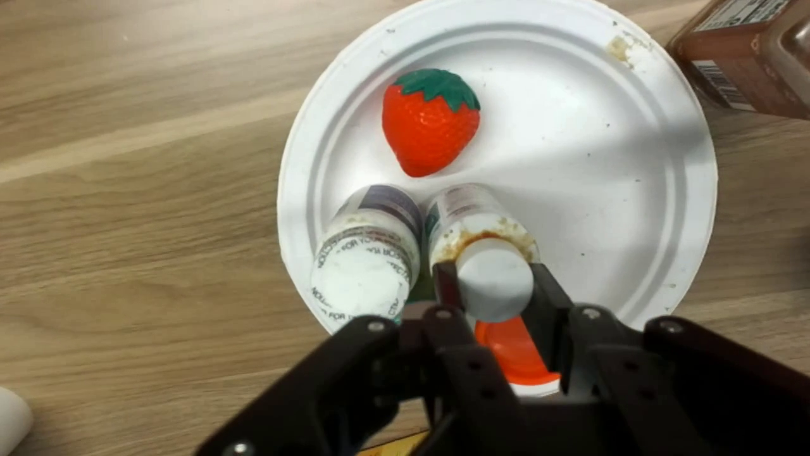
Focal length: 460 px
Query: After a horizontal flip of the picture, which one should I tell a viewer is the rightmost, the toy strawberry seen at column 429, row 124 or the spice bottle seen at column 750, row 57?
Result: the toy strawberry
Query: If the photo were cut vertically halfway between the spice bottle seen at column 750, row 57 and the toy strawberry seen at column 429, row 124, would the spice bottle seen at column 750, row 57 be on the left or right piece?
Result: right
